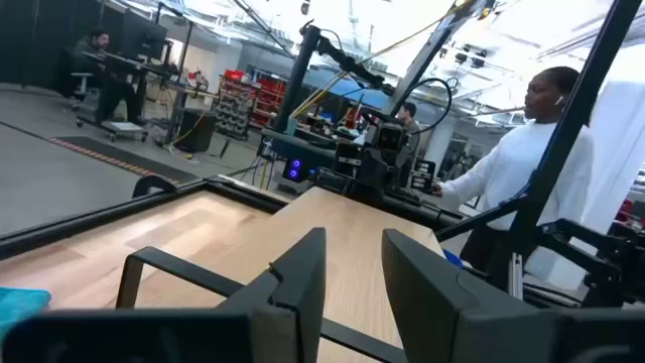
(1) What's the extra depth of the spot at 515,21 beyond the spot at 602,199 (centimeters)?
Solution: around 70 cm
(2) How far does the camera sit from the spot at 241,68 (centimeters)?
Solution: around 487 cm
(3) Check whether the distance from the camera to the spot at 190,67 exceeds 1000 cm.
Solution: nope
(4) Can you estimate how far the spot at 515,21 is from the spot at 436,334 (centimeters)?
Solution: around 506 cm
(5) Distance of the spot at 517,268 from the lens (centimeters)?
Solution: around 71 cm
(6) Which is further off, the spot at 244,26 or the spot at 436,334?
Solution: the spot at 244,26
